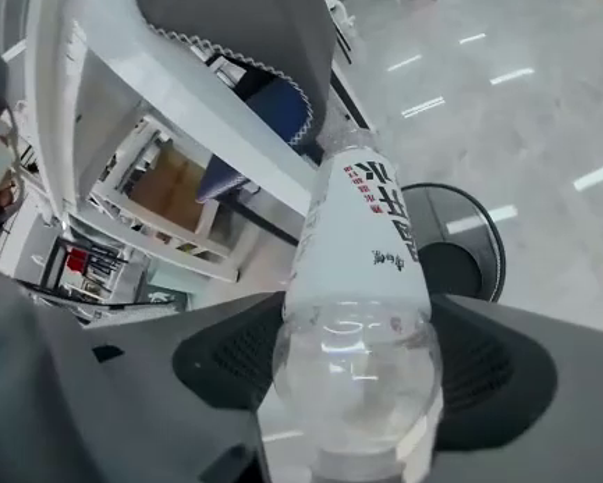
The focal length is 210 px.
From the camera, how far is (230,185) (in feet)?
1.421

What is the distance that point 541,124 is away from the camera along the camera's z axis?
1.012ft

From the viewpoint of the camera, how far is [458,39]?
598 mm

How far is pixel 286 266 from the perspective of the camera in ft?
2.807

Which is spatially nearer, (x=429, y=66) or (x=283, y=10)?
(x=283, y=10)

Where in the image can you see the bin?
(458, 248)

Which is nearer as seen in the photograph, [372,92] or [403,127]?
[403,127]

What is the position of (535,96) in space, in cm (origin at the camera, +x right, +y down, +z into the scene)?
(78.3, -46.8, 31.7)

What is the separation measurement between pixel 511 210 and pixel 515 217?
22mm

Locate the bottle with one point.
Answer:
(359, 319)

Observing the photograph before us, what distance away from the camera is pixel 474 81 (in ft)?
1.645

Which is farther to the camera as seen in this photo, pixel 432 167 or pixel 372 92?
pixel 372 92

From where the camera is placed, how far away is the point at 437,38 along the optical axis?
27.77 inches

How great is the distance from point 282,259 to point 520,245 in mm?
799

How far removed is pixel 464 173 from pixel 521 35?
98.4 centimetres

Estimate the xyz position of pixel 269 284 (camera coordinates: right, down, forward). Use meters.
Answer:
(-0.130, 0.173, 0.878)

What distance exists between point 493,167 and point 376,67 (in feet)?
3.422

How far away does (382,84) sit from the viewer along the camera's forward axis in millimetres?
855

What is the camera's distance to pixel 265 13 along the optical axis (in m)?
0.141
